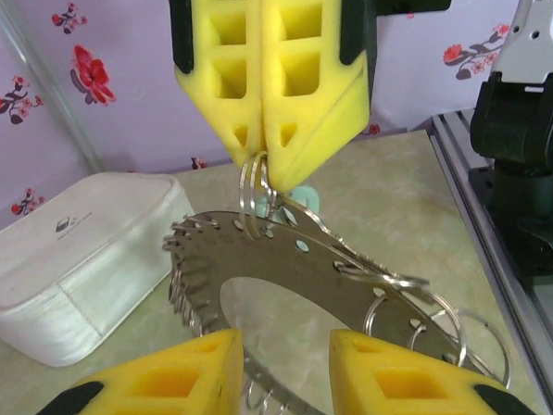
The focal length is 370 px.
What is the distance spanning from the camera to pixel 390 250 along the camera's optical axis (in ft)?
1.323

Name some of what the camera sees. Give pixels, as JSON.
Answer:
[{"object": "keyring", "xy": [295, 265]}]

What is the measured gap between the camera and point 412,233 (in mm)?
417

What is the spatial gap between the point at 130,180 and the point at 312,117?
0.496 meters

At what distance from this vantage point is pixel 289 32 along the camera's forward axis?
0.094 m

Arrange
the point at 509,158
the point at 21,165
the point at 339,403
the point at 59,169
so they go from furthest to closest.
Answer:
the point at 59,169, the point at 21,165, the point at 509,158, the point at 339,403

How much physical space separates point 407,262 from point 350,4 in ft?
1.113

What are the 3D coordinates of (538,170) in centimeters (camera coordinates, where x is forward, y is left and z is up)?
(32.9, -24.1, 3.4)

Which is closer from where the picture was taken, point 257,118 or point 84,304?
point 257,118

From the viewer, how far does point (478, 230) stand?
0.398m

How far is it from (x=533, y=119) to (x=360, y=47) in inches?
11.42

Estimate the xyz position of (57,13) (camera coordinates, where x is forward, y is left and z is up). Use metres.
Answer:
(0.673, 0.403, 0.358)

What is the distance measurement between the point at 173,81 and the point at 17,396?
558 millimetres

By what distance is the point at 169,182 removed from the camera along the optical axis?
1.617 feet

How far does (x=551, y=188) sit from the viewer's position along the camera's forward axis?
33.1cm

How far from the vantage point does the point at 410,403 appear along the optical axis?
0.058 m

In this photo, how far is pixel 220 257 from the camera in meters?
0.137

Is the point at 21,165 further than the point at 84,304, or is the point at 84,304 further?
the point at 21,165
